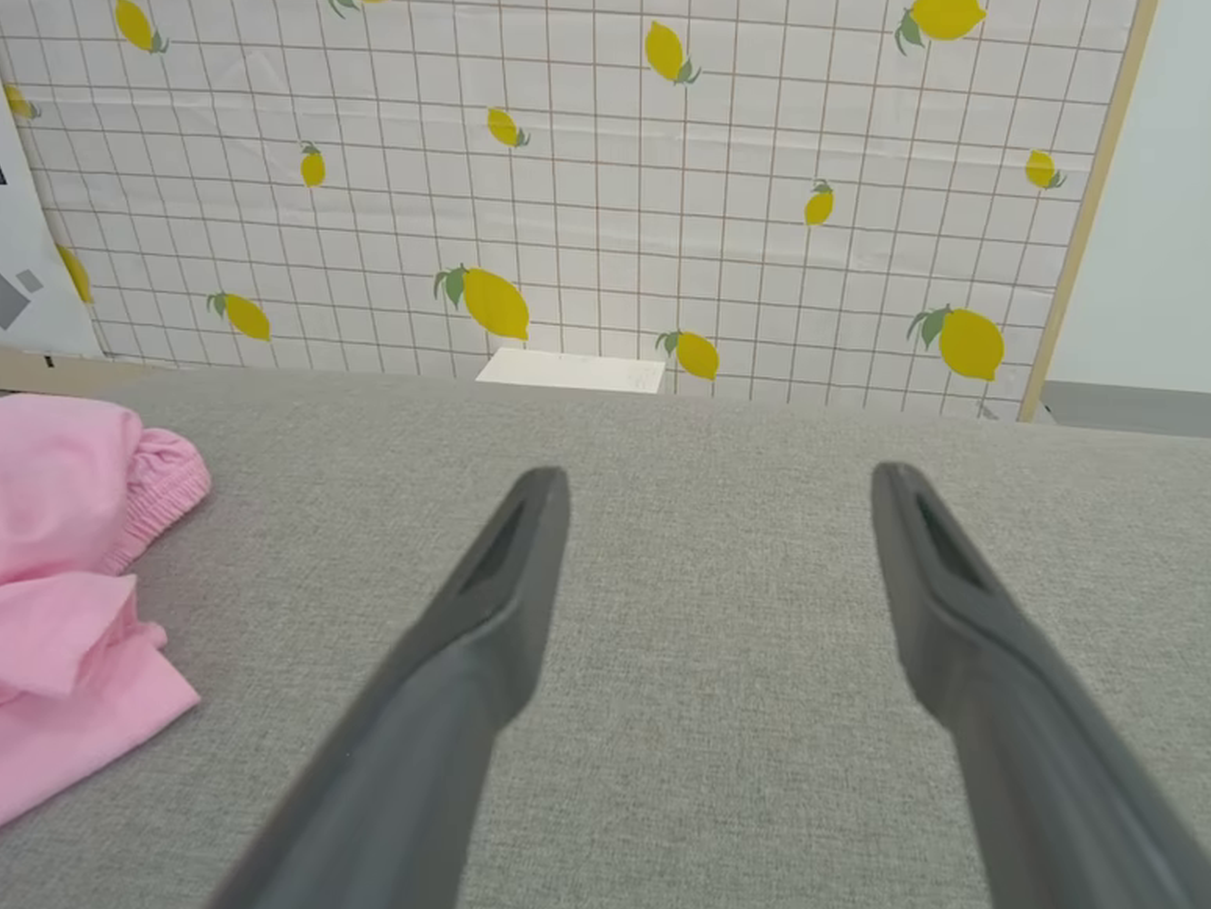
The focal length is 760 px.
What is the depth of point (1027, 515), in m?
0.35
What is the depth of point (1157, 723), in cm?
25.0
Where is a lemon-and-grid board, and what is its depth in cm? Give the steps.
Location: (431, 136)
Edges: (32, 159), (1094, 159)
Size in pixels = 1094 - 32 = 1062 px
True size ~ 124.7 cm
Depth = focal length * true size / size in pixels = 760 * 124.7 / 1062 = 89.2 cm
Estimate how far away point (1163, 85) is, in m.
0.86
